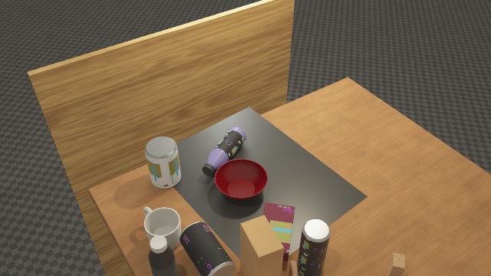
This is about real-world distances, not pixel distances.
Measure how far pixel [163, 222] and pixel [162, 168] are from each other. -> 126mm
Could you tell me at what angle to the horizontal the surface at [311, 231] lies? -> 0 degrees
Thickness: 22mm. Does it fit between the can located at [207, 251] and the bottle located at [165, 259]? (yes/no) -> yes
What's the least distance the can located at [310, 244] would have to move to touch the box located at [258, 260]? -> 54mm
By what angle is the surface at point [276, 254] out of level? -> 89 degrees
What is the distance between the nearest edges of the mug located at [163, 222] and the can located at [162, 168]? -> 91mm
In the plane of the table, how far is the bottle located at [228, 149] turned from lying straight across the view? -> 61 degrees
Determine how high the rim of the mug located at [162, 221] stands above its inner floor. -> 56mm
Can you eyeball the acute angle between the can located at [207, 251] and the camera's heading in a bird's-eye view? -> 33 degrees
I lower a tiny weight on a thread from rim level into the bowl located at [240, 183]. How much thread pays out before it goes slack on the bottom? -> 41mm
